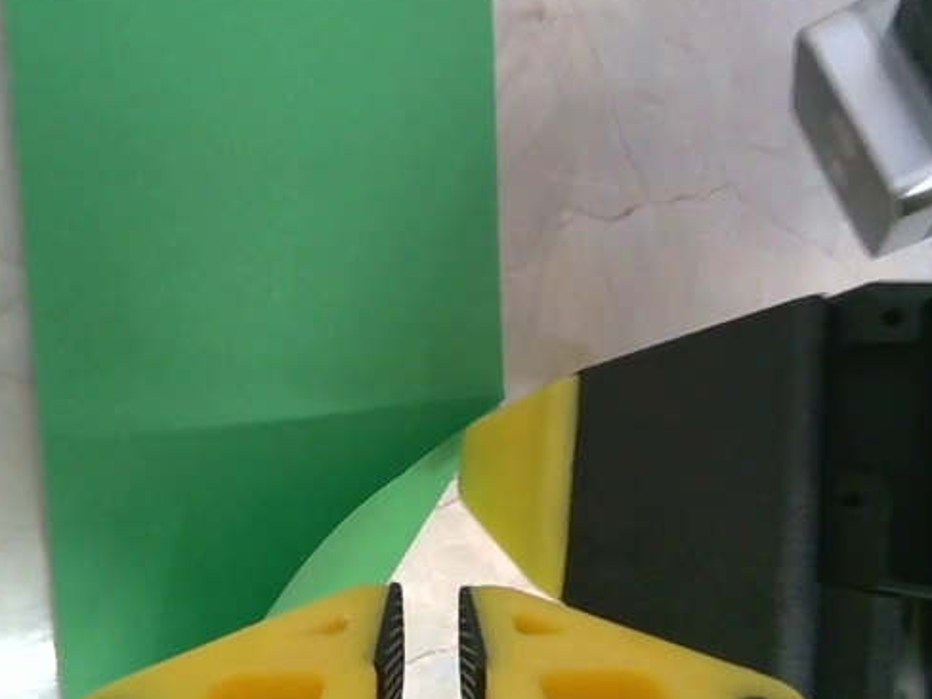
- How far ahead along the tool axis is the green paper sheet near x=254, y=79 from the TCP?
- The green paper sheet near x=254, y=79: 7.8 cm.
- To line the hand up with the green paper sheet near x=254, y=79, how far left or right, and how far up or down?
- Go 3.2 cm left and 5.5 cm up.
